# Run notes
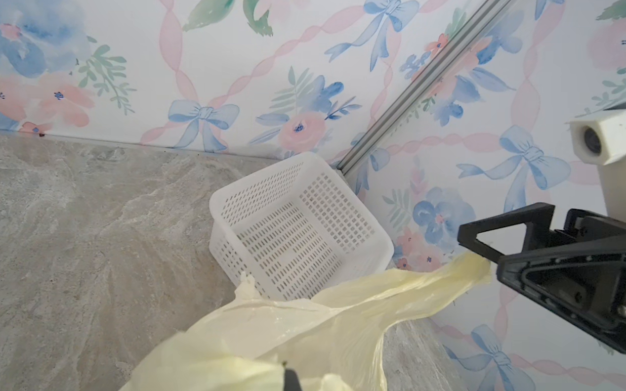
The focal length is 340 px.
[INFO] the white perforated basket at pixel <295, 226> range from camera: 71.1cm
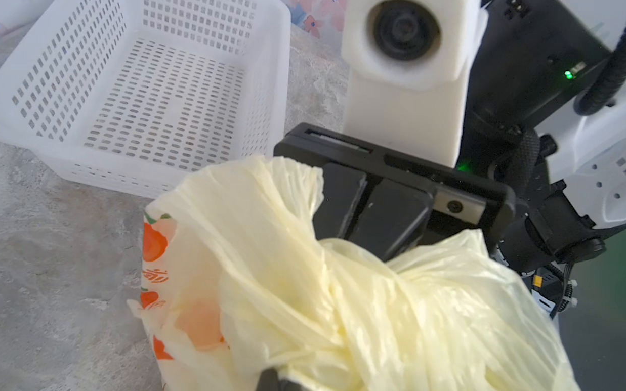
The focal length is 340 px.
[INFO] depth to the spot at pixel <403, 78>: 10.6cm
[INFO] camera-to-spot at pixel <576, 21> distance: 15.7cm
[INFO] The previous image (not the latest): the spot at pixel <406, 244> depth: 91.1cm
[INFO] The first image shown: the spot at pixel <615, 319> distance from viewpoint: 22.1cm
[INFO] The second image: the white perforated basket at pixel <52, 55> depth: 32.7cm
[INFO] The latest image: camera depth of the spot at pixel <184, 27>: 50.2cm
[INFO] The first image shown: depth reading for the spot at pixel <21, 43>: 39.4cm
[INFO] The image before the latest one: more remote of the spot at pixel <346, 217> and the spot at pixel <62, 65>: The spot at pixel <346, 217>
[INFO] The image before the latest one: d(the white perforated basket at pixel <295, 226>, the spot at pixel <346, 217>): 11.1cm
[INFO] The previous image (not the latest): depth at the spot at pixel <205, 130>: 66.7cm
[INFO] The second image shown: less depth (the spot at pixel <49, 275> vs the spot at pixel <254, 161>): The spot at pixel <254, 161>
